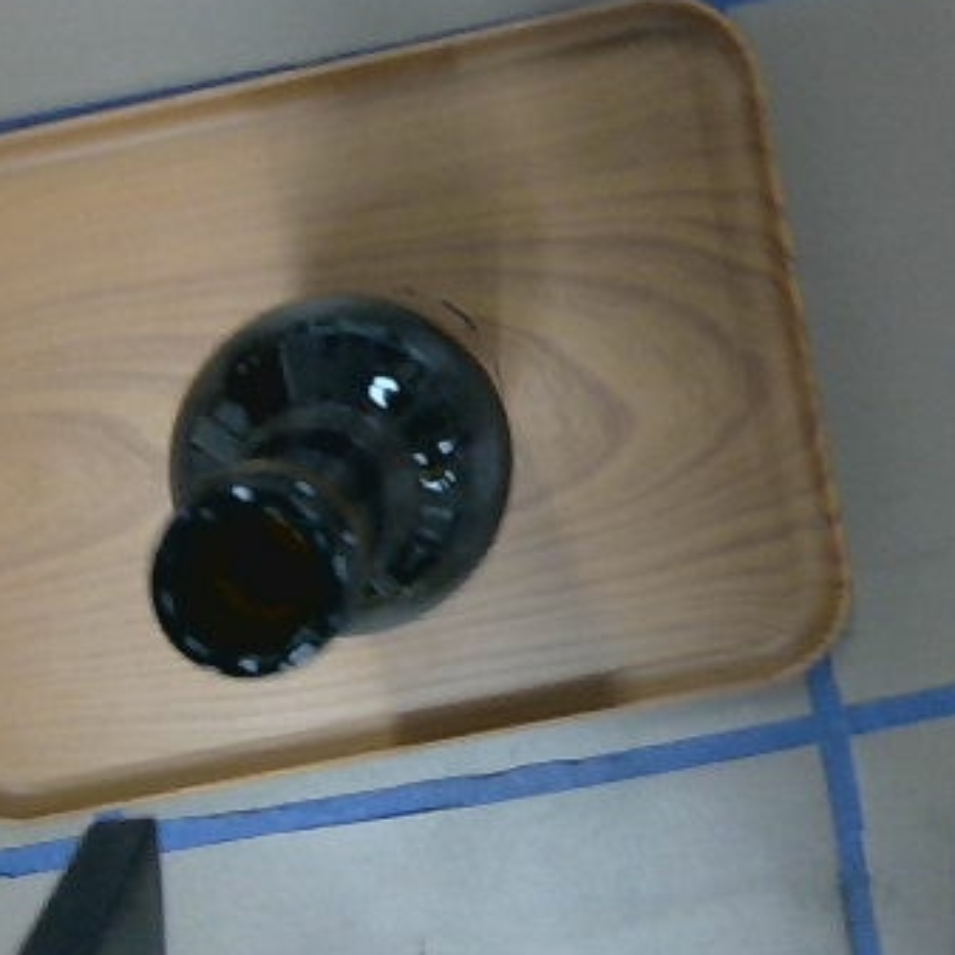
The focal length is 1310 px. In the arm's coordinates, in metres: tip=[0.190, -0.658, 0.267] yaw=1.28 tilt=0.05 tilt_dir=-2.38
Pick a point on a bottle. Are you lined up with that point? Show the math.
Bottle: at (287, 548)
Going straight down, the gripper lands at: (524, 484)
Error right in the image ≈ -0.038 m
Error up in the image ≈ 0.029 m (measured in the arm's xy plane; from this camera angle, the point appears below the landing spot)
Image right, in the arm's axes = (cos(yaw), sin(yaw)) = (cos(1.28), sin(1.28)) = (0.287, 0.958)
Image up, in the arm's axes = (-sin(yaw), cos(yaw)) = (-0.958, 0.287)
Move = error right × image right + error up × image up = -0.038 × (0.287, 0.958) + 0.029 × (-0.958, 0.287) = (-0.039, -0.028) m
New position = tip + move = (0.190, -0.658) + (-0.039, -0.028) = (0.151, -0.686) m
Distance to move = √((-0.039)² + (-0.028)²) = 0.048 m
Lined up (within 0.02 m)? 0.048 ≥ 0.02, so no
